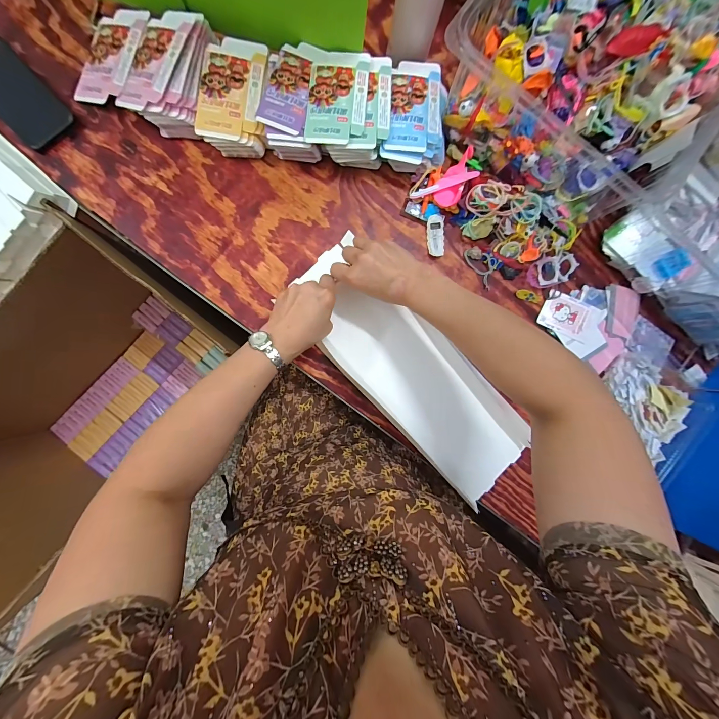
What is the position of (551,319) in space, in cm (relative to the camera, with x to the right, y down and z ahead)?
(32.9, -6.8, 51.9)

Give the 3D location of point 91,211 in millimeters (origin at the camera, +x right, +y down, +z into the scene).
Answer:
(-398, -220, 451)

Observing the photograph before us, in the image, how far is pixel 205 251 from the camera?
46.5cm

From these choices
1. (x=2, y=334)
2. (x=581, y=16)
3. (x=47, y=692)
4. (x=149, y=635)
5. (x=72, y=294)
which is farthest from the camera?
(x=72, y=294)

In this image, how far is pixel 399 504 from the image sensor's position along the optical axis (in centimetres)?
26.6

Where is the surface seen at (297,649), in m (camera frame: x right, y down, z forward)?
(-0.035, 0.163, 0.171)

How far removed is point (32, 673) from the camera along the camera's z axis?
161 mm

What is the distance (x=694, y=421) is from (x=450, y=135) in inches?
24.45

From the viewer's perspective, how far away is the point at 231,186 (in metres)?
0.47

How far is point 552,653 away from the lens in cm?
16.7

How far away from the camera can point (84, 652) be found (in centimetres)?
16.6

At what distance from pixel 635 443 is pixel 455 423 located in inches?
9.94

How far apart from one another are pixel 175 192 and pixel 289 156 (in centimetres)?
18.2

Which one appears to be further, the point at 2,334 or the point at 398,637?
the point at 2,334

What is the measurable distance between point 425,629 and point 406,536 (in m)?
0.06

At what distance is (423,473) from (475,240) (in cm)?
40.2

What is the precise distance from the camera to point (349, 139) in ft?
1.43

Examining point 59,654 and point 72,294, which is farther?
point 72,294

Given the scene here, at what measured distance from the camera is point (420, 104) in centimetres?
45.9

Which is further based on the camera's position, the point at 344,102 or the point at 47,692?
the point at 344,102

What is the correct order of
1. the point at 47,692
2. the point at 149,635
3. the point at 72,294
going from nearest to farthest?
the point at 47,692 < the point at 149,635 < the point at 72,294

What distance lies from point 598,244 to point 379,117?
0.44m

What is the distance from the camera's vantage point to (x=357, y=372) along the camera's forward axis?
0.46m
